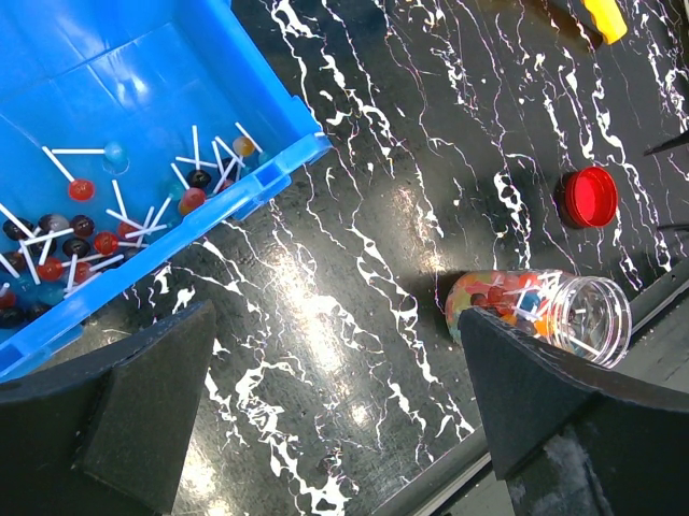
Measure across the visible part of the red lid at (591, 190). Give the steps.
Actual size: about 6.3 cm
Edges: (591, 167), (591, 226)
Size in the image = 226 - 167 = 59 px
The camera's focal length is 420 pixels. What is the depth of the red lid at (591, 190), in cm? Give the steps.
Distance from the camera = focal length * actual size / size in the image = 420 * 6.3 / 59 = 44.8 cm
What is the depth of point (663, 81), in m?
0.51
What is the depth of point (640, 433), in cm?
6.3
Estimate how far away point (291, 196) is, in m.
0.33
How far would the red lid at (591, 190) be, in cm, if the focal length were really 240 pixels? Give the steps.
Distance from the camera = focal length * actual size / size in the image = 240 * 6.3 / 59 = 25.6 cm
